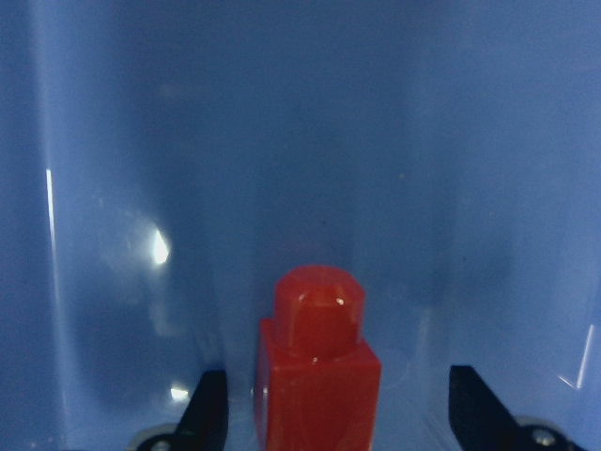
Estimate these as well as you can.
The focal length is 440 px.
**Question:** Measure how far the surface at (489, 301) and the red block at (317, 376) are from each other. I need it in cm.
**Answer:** 7.6cm

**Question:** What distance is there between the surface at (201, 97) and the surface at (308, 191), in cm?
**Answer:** 4.2cm

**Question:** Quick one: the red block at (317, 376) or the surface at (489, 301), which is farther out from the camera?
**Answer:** the surface at (489, 301)

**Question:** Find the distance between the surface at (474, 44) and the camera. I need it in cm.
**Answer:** 13.7cm

